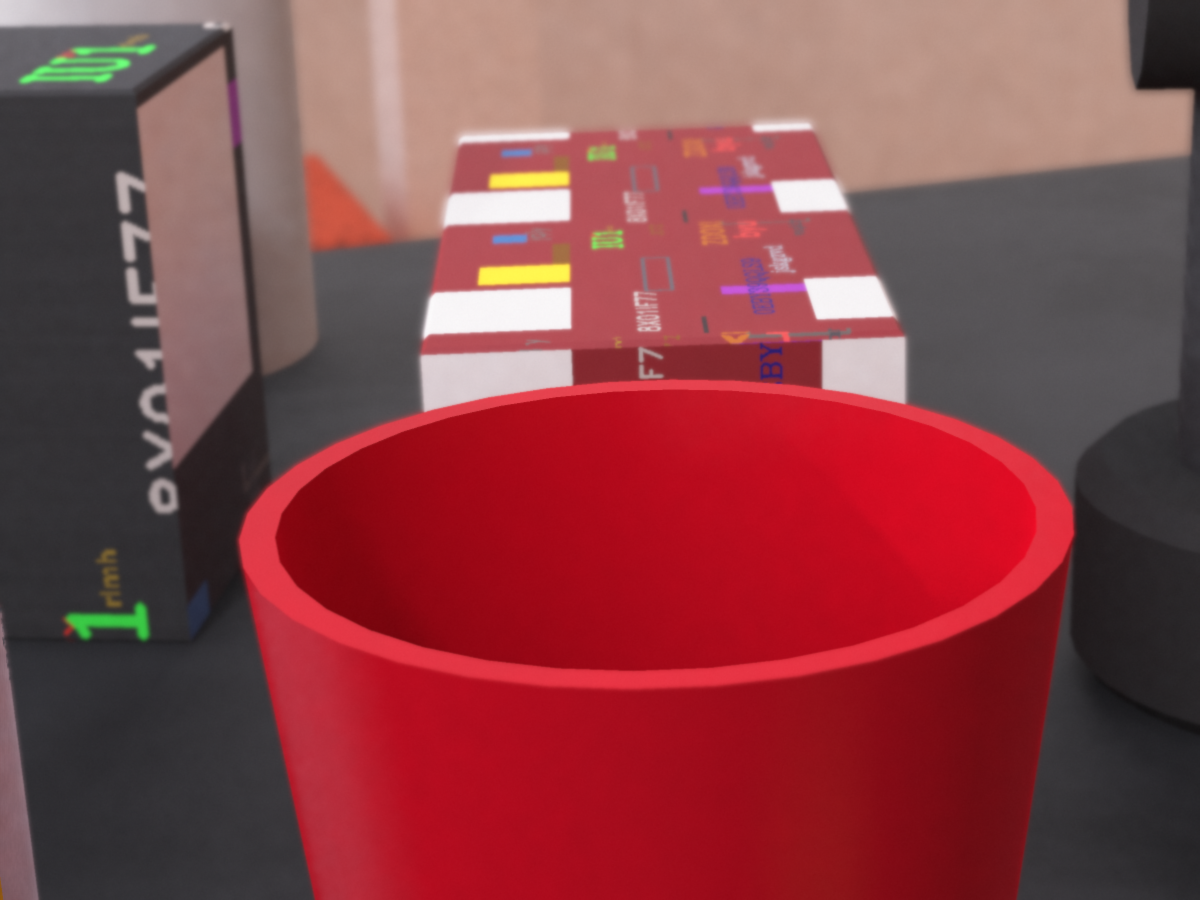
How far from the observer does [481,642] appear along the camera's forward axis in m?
0.239

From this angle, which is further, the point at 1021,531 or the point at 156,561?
the point at 156,561

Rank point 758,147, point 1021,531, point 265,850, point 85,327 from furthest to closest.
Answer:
point 758,147 > point 85,327 > point 265,850 > point 1021,531

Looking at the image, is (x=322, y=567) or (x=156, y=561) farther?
(x=156, y=561)

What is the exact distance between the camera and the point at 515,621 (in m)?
0.240

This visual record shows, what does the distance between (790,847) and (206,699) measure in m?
0.224

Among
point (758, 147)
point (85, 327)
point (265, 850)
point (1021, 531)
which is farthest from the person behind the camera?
point (758, 147)

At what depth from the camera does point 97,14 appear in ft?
1.671

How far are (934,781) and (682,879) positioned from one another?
0.069 feet

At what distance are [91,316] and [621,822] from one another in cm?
23.4

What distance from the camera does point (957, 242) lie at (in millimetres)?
633

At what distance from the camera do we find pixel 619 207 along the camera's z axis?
38.9cm

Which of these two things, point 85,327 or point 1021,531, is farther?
point 85,327

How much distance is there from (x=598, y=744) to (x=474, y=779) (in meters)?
0.011

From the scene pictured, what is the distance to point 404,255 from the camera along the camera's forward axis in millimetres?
641

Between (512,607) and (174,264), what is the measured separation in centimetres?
17.9

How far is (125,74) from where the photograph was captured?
39.3cm

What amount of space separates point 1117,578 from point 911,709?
0.640 feet

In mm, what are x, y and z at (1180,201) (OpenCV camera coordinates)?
(157, -67, 664)

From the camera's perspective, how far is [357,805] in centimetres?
19.2

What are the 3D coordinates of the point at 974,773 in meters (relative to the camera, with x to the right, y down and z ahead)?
(0.029, 0.025, 0.191)

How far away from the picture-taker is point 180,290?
40.5 centimetres

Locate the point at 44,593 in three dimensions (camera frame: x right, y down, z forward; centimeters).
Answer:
(-9.3, 2.4, 41.3)
